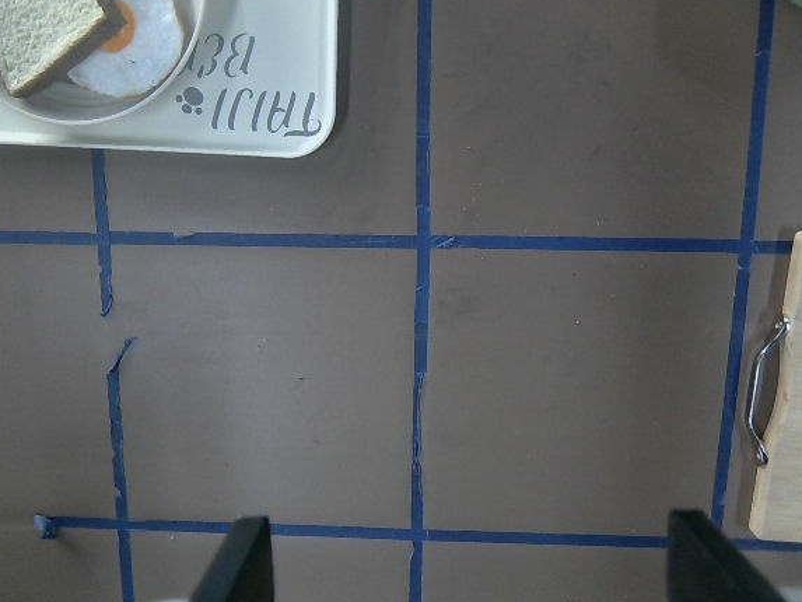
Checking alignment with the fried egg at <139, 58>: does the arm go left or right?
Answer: left
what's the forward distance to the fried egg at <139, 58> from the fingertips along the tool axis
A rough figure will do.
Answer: 13 inches
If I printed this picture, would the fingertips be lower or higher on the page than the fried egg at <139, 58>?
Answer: lower
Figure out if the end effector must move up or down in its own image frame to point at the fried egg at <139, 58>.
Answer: up
